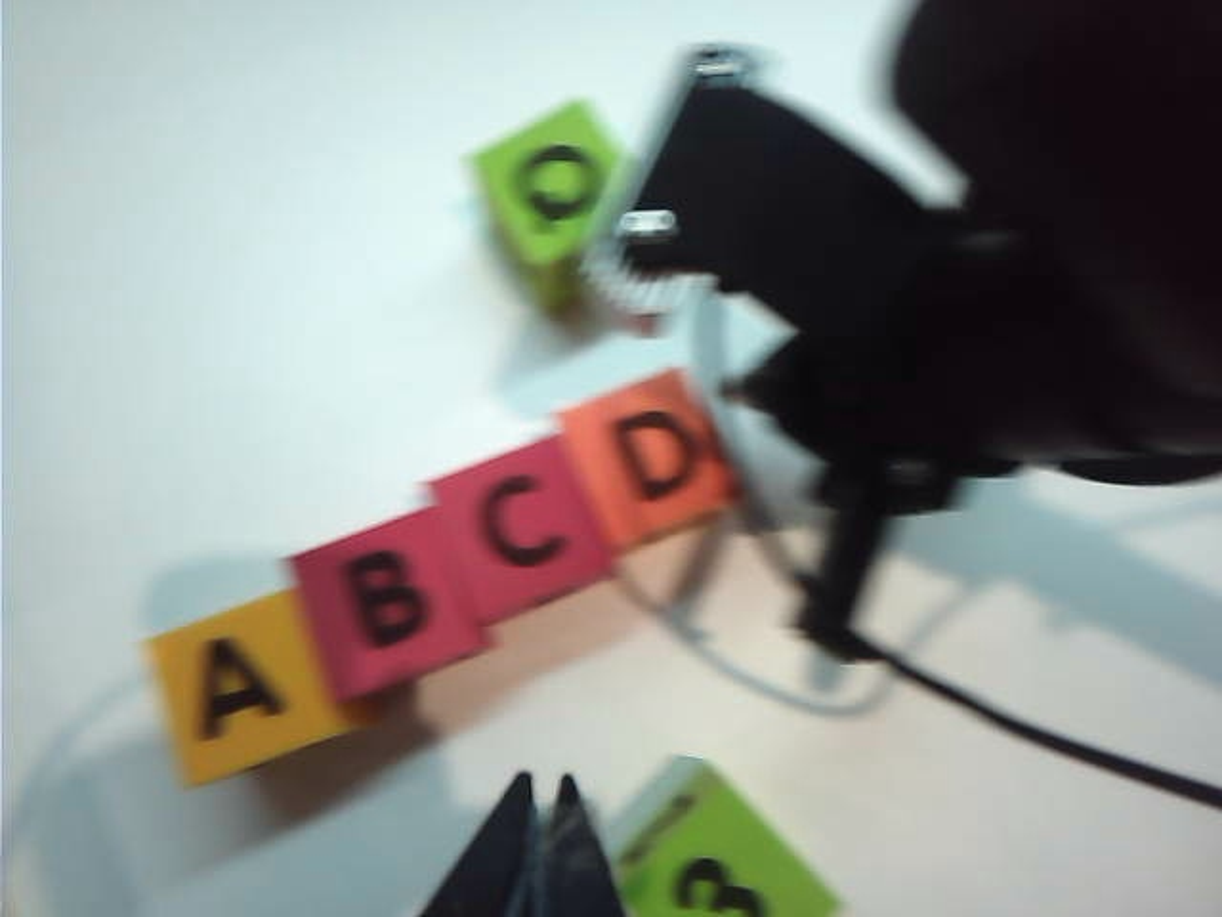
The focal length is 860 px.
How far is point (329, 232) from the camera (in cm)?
36.8
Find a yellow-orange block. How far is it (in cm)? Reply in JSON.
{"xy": [243, 688], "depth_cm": 27.9}
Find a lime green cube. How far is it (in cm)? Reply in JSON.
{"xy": [545, 176], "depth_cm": 32.2}
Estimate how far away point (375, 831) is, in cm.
31.8
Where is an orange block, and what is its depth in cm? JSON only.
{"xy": [642, 447], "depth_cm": 30.0}
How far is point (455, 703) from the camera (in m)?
0.328
